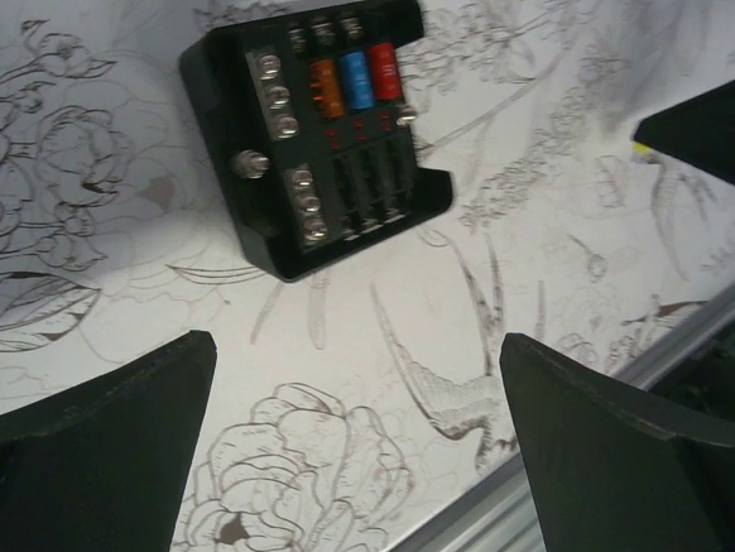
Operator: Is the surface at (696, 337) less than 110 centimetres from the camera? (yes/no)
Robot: Yes
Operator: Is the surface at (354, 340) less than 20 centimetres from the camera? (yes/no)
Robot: No
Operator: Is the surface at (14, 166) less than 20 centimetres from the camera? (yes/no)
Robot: Yes
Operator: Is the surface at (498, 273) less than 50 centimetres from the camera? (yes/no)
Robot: Yes
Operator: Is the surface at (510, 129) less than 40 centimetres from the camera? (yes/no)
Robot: Yes
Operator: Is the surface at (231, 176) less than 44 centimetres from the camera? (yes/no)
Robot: Yes
